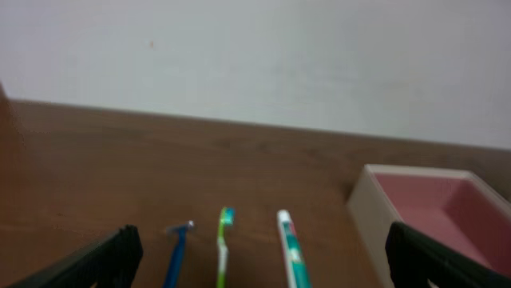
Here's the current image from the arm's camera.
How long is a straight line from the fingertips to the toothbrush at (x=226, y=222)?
The gap is 30.6 centimeters.

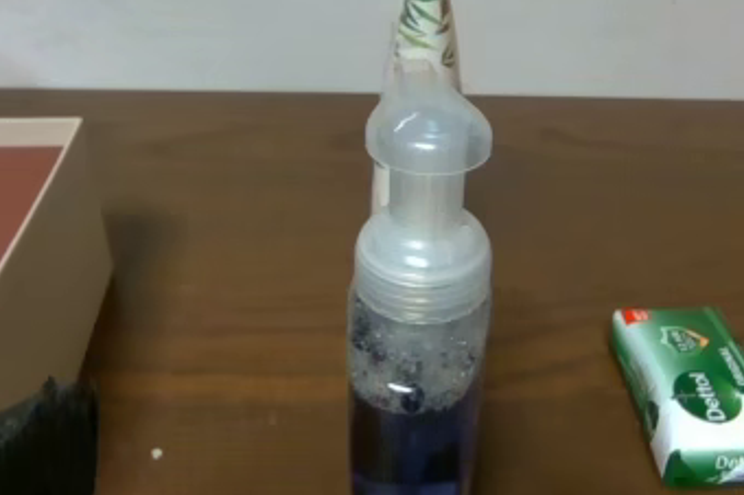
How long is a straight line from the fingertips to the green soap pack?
The gap is 22.6 centimeters.

